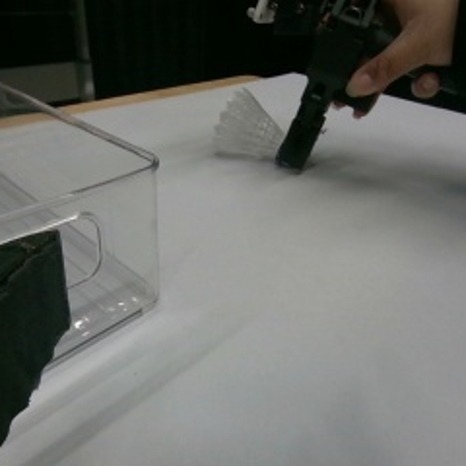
Q1. What's the camera depth reading for the white plastic shuttlecock? Answer in inches. Roughly is fine.
A1. 15 inches

Q2. I'm wondering whether the white plastic shuttlecock is less wide than 4 inches.
A2. yes

